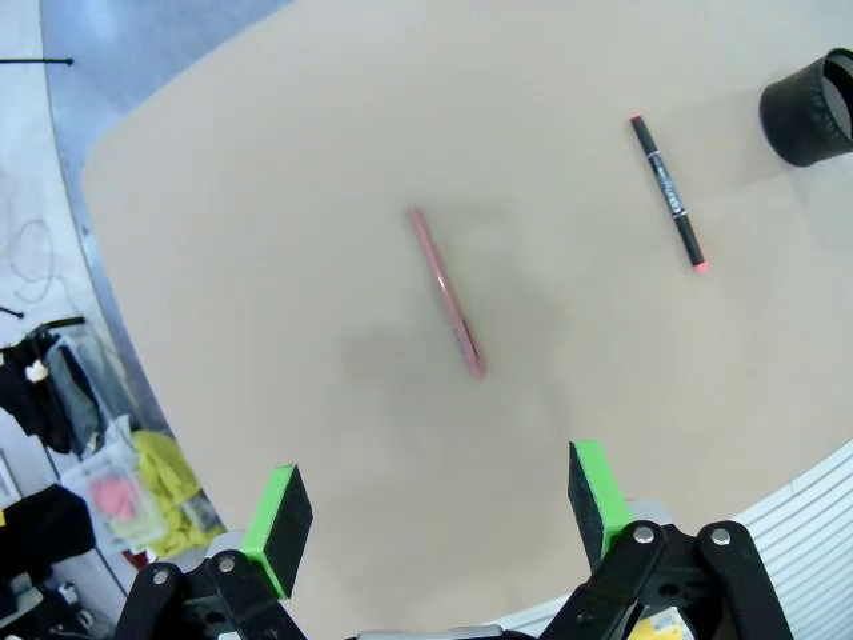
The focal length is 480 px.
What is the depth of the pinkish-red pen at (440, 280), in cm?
38.2
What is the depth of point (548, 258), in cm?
36.9
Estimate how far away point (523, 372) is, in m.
0.383
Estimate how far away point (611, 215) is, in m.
0.359
